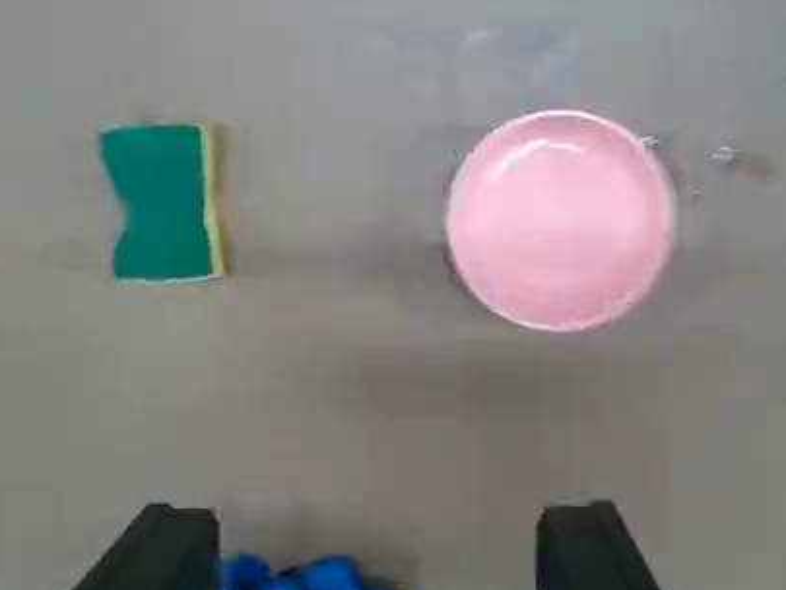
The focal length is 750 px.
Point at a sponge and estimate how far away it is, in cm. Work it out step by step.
Pixel: (163, 202)
Opposite edges: (157, 124), (167, 279)
Size in pixels = √((167 − 157)² + (279 − 124)²) = 155 px
Actual size ≈ 10.1 cm
Depth = focal length × actual size / size in pixels = 750 × 10.1 / 155 = 48.9 cm
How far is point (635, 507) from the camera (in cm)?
54.9
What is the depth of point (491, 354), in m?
0.529
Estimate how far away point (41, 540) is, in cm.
57.7
